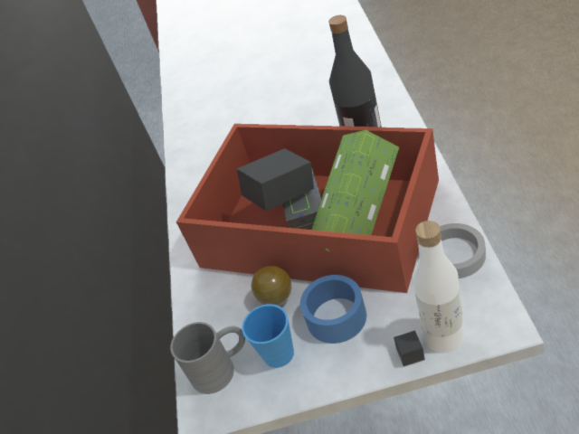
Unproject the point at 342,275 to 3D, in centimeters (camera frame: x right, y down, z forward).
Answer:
(8.5, 9.4, 110.1)

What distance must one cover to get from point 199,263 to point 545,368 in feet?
3.917

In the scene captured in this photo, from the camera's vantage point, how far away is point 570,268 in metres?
2.154

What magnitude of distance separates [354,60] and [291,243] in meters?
0.336

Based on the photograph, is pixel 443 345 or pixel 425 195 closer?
pixel 443 345

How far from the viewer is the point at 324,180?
1308 mm

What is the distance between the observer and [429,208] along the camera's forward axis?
1.180 m

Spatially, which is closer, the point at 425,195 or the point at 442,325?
the point at 442,325

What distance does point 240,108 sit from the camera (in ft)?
5.100

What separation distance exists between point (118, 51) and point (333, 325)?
10.832 ft

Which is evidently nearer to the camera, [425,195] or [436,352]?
[436,352]

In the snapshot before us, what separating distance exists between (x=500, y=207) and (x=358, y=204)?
1458mm

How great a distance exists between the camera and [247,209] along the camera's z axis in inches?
51.34

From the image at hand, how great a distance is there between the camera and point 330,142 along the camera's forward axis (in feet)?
4.085

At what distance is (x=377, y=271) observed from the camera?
3.488 feet

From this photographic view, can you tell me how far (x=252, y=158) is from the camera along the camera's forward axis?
1348 millimetres

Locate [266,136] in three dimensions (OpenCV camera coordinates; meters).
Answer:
(-0.043, -0.151, 1.291)
